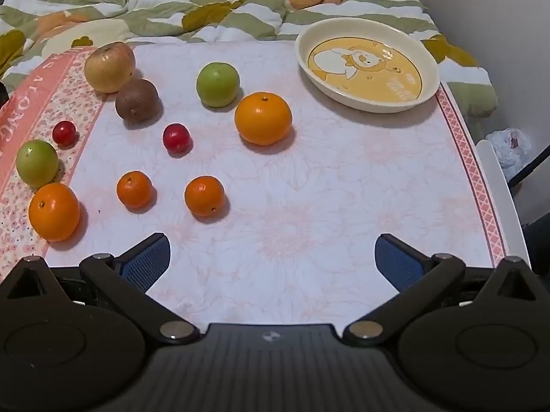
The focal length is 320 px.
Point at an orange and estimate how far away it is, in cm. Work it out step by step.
Position in the image: (261, 115)
Opposite edges: (238, 131), (288, 106)
Apparent size = sqrt((288 - 238)^2 + (131 - 106)^2) = 56 px
Actual size ≈ 5.8 cm
Depth = focal length * actual size / apparent size = 320 * 5.8 / 56 = 33.1 cm
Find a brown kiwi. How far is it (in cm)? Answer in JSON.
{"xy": [137, 104], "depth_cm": 34.4}
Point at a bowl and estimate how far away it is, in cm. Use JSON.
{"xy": [367, 64], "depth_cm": 42.9}
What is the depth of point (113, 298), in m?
0.065
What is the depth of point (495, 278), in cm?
6.4
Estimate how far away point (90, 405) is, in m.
0.032
